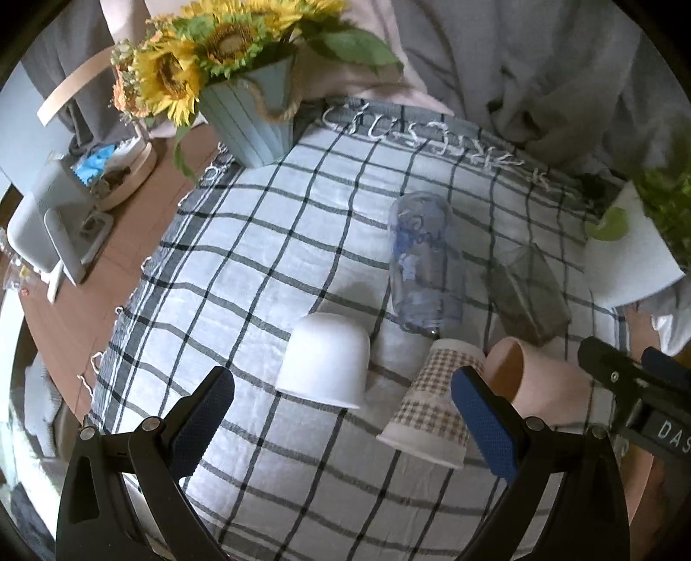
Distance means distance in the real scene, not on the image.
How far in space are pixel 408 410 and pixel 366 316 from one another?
4.09 inches

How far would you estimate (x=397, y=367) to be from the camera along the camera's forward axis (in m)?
0.233

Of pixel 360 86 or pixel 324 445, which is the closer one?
pixel 324 445

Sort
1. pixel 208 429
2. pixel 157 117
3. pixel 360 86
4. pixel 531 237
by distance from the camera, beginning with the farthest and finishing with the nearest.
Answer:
pixel 157 117 > pixel 360 86 > pixel 531 237 > pixel 208 429

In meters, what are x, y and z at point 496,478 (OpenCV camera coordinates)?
(0.152, 0.183, 0.180)

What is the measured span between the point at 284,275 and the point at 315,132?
0.862 feet

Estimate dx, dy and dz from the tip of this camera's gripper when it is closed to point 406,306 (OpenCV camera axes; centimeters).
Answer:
(5.3, -2.4, 8.1)

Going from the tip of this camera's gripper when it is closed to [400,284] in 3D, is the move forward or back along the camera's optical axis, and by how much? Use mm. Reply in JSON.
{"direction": "forward", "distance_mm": 86}

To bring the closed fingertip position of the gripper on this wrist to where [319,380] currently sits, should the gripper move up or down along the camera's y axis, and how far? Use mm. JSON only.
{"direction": "down", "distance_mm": 24}

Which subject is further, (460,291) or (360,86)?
(360,86)

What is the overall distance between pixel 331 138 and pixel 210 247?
246mm

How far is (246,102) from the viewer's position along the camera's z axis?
0.232m

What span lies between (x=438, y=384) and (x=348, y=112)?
40.0 centimetres

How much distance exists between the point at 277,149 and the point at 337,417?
351 millimetres

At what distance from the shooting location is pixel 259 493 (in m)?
0.188

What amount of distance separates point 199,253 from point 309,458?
0.259 meters

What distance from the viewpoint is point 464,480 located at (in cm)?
18.4

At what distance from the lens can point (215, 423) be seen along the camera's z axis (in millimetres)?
83

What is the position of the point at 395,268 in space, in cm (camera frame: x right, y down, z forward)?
(4.6, -2.1, 22.6)

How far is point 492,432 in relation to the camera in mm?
68

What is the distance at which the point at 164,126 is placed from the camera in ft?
1.398

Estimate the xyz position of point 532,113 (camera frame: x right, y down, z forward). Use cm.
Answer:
(27.2, -25.7, 23.9)

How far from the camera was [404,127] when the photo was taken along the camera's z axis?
345 mm

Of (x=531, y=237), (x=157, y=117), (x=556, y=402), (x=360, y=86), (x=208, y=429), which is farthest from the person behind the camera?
(x=157, y=117)

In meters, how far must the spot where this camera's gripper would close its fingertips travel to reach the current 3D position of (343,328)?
0.061

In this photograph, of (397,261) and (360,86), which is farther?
(360,86)

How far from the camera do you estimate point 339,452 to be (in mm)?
205
